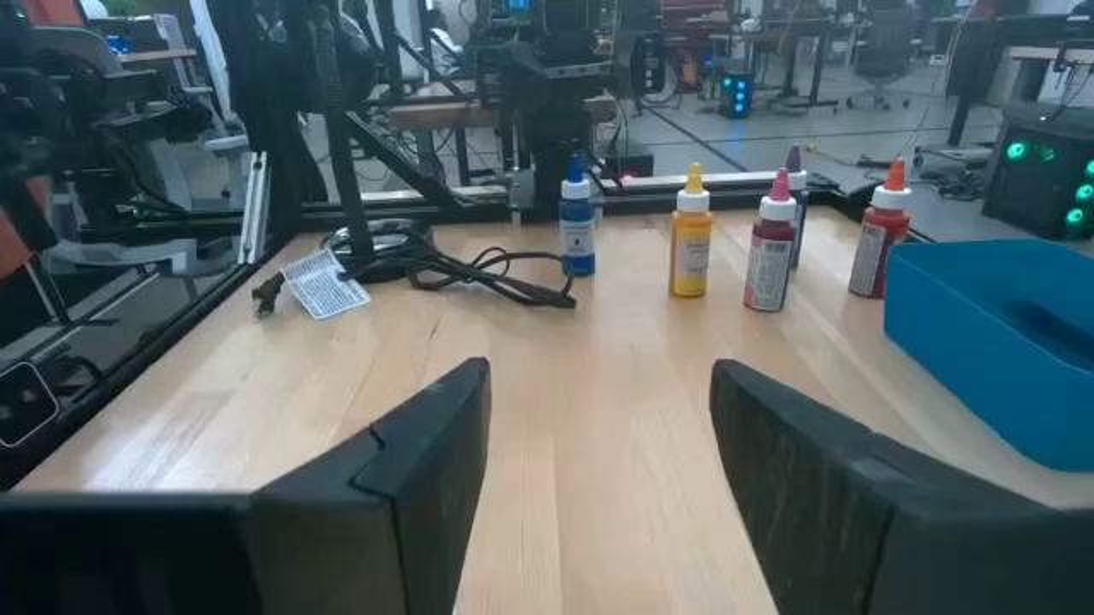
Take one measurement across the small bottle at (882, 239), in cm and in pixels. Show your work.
Actual size: about 11.7 cm
Endpoints: (870, 296), (900, 159)
Size in the image = sqrt((900 - 870)^2 + (296 - 159)^2) = 140 px
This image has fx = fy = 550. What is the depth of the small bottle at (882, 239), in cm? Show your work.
Depth = focal length * actual size / size in the image = 550 * 11.7 / 140 = 46.0 cm
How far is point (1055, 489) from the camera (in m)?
0.288
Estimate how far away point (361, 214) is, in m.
0.577
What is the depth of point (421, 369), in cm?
41.7
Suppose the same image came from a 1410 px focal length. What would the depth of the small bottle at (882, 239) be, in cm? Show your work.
Depth = focal length * actual size / size in the image = 1410 * 11.7 / 140 = 117.8 cm
